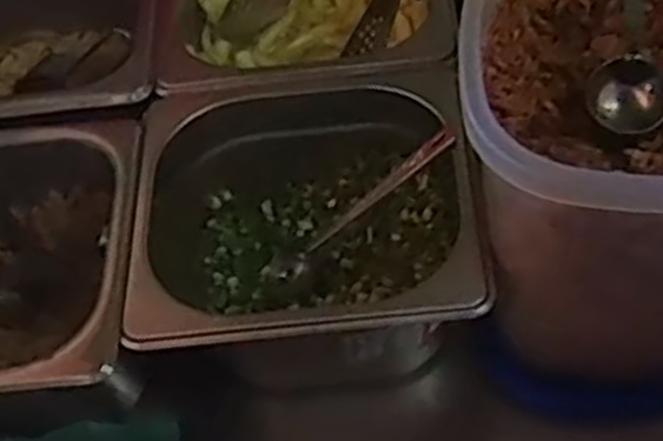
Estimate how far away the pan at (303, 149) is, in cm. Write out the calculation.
Edges: (126, 281), (494, 283)
True size: about 20.1 cm
Apparent size = sqrt((494 - 126)^2 + (283 - 281)^2) = 368 px
Focal length: about 890 px
Depth = focal length * true size / apparent size = 890 * 20.1 / 368 = 48.6 cm
